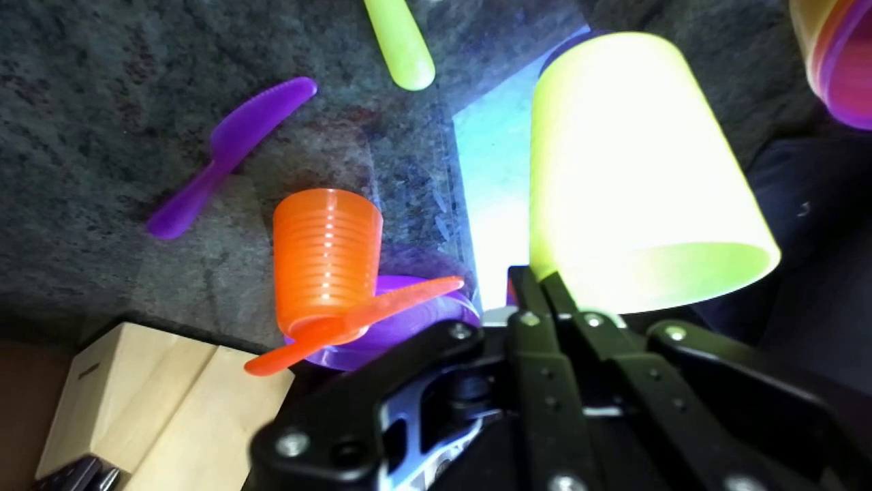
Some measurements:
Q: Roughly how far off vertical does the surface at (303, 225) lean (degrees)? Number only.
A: 10
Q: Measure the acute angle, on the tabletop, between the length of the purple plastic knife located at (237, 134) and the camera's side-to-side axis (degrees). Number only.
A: 44
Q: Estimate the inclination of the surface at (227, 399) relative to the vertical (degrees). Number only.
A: 3
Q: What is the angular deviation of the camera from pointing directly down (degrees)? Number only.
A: 56
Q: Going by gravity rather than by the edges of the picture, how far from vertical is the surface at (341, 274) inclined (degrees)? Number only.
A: 7
